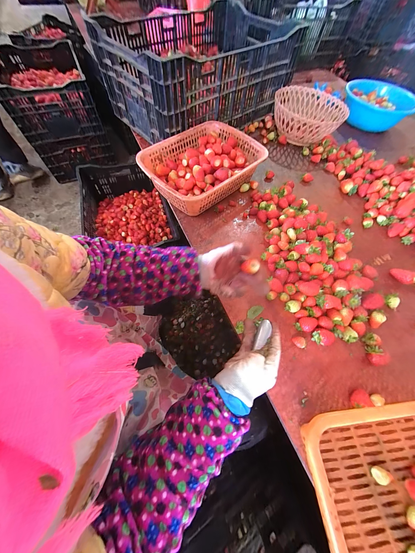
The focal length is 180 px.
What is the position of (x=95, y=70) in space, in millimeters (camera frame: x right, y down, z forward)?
(-689, -1274, 1136)

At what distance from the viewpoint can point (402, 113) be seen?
2.368 ft

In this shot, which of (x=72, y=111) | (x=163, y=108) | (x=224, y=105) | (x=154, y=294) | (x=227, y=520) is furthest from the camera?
(x=72, y=111)

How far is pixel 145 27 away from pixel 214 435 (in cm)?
118.4

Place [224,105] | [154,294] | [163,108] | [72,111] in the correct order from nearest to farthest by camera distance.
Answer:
1. [154,294]
2. [163,108]
3. [224,105]
4. [72,111]

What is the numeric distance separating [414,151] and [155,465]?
1.307 meters

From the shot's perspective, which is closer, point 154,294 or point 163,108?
point 154,294

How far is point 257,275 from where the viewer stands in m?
0.293

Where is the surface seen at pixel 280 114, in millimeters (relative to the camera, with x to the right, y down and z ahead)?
(254, -563, 640)

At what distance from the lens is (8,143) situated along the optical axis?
1.027 m

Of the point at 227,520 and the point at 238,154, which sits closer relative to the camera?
the point at 227,520

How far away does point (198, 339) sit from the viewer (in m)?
0.607

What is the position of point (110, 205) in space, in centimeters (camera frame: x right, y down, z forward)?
(-56.3, -41.1, 106.6)

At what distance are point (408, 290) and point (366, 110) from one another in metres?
0.791

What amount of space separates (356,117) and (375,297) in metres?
0.844

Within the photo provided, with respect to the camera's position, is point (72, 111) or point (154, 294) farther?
point (72, 111)

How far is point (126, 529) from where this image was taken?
198 mm

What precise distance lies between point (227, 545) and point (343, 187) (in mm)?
909

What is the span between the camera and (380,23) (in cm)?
138.7

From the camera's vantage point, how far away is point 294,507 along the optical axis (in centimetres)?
32.4

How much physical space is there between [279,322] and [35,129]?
57.70 inches

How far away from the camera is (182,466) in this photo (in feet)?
0.716

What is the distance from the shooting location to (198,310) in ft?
2.215
